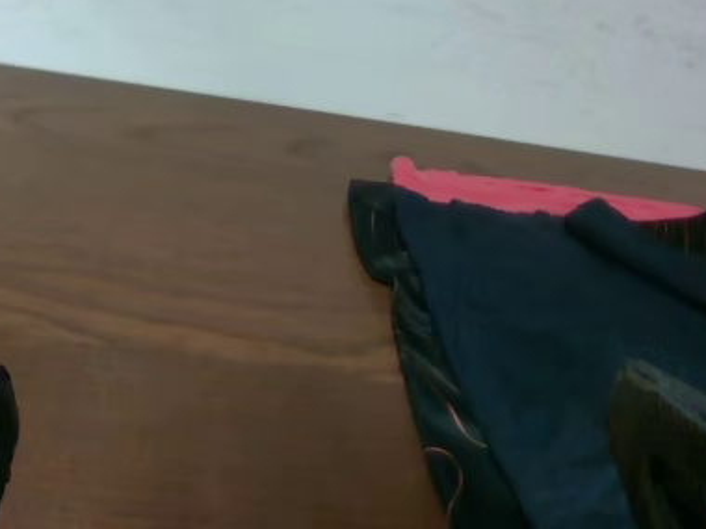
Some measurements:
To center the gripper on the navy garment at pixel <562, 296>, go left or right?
I'd say right.
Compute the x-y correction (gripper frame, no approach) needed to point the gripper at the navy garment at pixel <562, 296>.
Move 15.9 cm right and 14.5 cm down.
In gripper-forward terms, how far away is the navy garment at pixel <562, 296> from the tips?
24.6 cm in the pointing direction.
